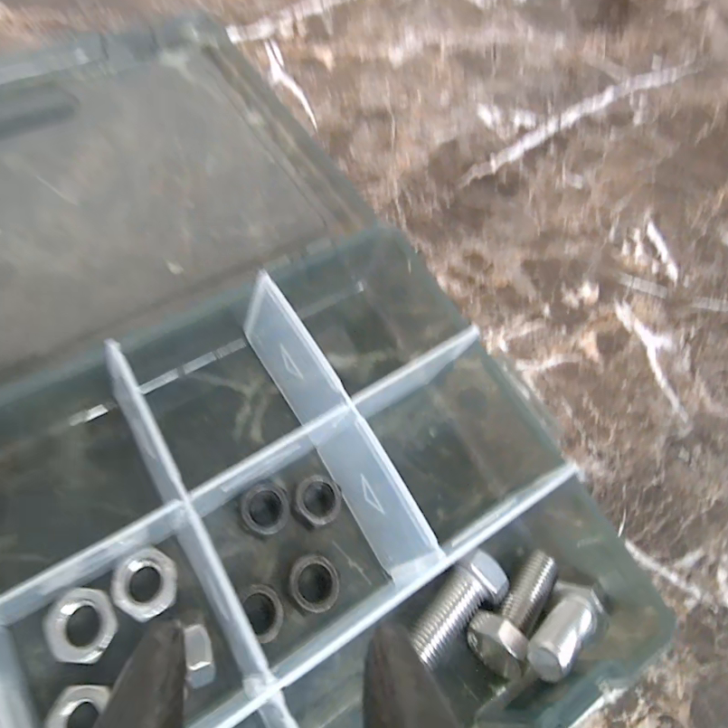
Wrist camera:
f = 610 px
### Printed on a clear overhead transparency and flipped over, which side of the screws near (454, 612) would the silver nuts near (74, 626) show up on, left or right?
Right

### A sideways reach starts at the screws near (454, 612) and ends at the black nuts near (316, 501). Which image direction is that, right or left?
Left

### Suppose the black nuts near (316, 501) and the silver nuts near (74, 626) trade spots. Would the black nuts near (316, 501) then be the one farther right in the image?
No

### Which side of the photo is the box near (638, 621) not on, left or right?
Left

